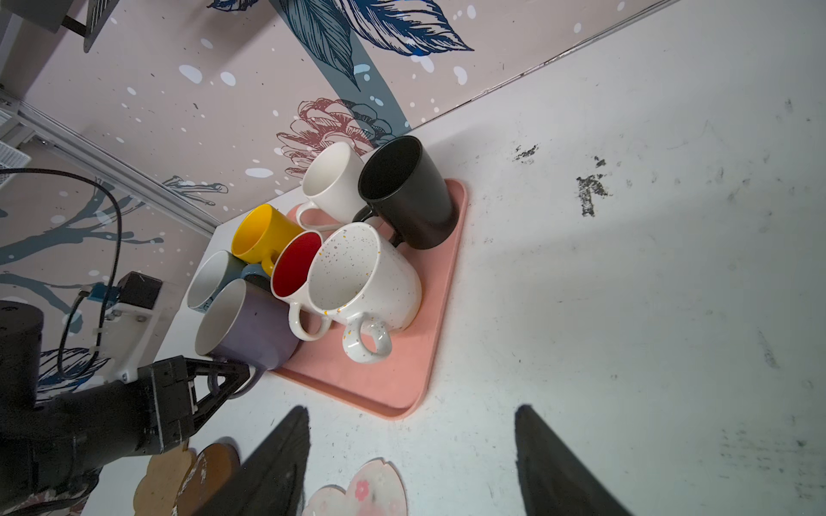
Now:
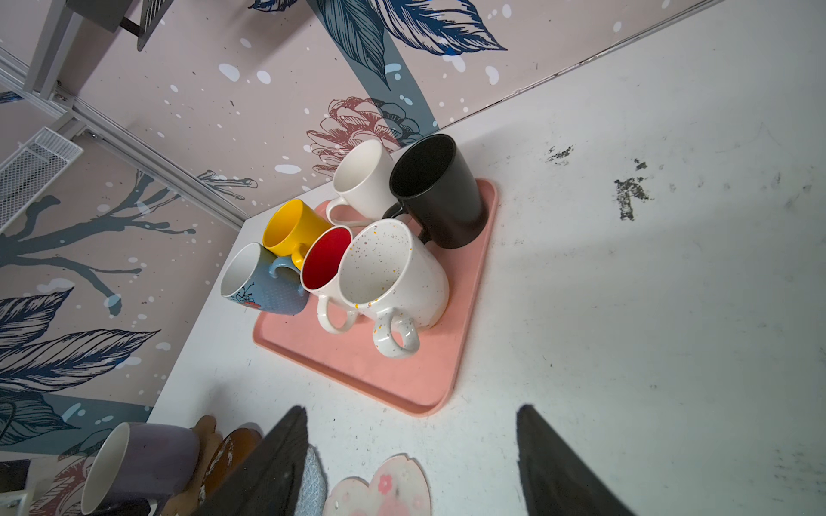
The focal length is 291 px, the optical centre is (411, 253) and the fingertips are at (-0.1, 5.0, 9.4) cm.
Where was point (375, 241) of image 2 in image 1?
[345, 245]
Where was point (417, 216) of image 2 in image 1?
[387, 218]
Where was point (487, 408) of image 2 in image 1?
[460, 407]
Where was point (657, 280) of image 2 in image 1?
[616, 273]
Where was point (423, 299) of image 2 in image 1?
[394, 301]
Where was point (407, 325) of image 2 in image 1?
[379, 329]
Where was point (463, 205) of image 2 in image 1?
[432, 206]
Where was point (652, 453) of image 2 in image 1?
[613, 440]
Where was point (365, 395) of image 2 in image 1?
[340, 401]
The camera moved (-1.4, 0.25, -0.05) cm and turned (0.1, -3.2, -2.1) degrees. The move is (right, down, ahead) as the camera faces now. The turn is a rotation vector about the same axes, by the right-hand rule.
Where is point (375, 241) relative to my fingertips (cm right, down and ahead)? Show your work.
Match in image 1: (345, 245)
Lens distortion: small
Without the rotation = (345, 245) rotated by (-0.1, 3.2, 2.1) degrees = (362, 244)
Disparity in x = 362 − 375 = -13 px
Pixels from centre = 362 − 411 = -49 px
Depth = (focal length × move right − pixels from centre × move ahead) ÷ disparity = (291 × (-1.4) − (-49) × (-0.05)) ÷ (-13) = (-407.4 − 2.45) ÷ (-13) = -409.85 ÷ (-13) = 31.5 cm
Right of the camera = (x − centre x) × depth ÷ focal length = (375 − 411) × 31.5 ÷ 291 = -3.9 cm
Down from the camera = (y − centre y) × depth ÷ focal length = (241 − 253) × 31.5 ÷ 291 = -1.3 cm
From the fingertips = (right, down, depth) − fingertips = (-3.9, -1.3, 31.5) − (-0.1, 5.0, 9.4) = (-3.8, -6.3, 22.1) cm
Between the fingers? no
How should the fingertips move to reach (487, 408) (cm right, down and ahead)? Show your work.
Match in image 1: (460, 407)
Lens distortion: small
Without the rotation = (460, 407) rotated by (-0.1, 3.2, 2.1) degrees = (471, 411)
Disparity in x = 471 − 487 = -16 px
Pixels from centre = 471 − 411 = 60 px
Depth = (focal length × move right − pixels from centre × move ahead) ÷ disparity = (291 × (-1.4) − 60 × (-0.05)) ÷ (-16) = (-407.4 − (-3)) ÷ (-16) = -404.4 ÷ (-16) = 25.3 cm
Right of the camera ≈ 6.6 cm
Down from the camera ≈ 12.6 cm
From the fingertips = (right, down, depth) − fingertips = (6.6, 12.6, 25.3) − (-0.1, 5.0, 9.4) = (6.7, 7.6, 15.9) cm
Between the fingers? no
